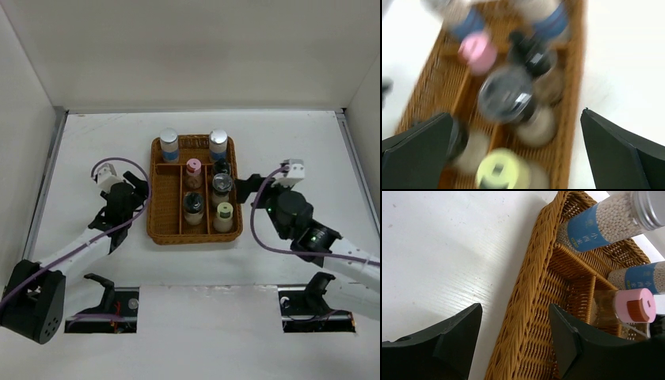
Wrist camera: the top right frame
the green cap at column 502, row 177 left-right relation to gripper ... left
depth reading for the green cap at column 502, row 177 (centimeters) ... 23
